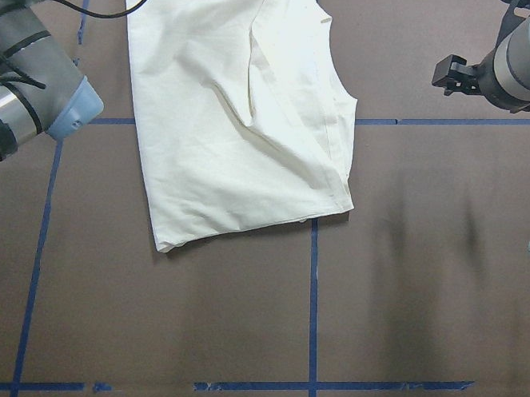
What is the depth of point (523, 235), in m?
0.83
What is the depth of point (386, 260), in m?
0.82
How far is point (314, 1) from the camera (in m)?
0.97
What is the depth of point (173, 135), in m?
0.86
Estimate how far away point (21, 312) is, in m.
0.79
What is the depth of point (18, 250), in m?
0.82
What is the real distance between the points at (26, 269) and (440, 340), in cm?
60.3
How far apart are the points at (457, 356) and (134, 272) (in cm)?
47.3
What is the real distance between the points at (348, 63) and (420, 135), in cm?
17.4
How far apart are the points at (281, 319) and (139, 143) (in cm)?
35.5
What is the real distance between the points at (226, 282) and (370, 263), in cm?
21.1
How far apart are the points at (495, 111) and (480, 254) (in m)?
0.24
